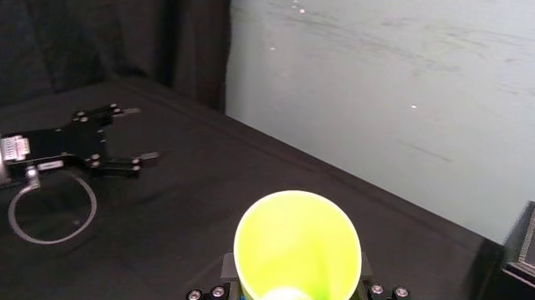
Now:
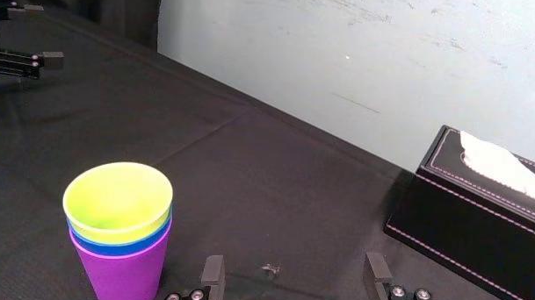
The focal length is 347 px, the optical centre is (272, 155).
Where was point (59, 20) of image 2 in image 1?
[142, 91]
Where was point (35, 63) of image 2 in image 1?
[136, 167]
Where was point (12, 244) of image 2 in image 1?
out of view
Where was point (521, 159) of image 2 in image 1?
out of view
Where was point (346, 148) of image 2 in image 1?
[421, 216]
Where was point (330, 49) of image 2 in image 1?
[395, 99]
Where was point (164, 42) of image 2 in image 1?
[230, 97]
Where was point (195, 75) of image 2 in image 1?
[265, 139]
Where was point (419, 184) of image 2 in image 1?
[509, 281]
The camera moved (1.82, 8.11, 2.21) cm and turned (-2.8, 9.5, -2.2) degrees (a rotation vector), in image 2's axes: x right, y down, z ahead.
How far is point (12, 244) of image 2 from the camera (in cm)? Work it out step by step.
Same point in image 1: out of view, so can't triangulate
Depth ≈ 28.9 cm
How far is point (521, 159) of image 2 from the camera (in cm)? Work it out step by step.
Same point in image 1: out of view, so can't triangulate
Depth ≈ 38.0 cm
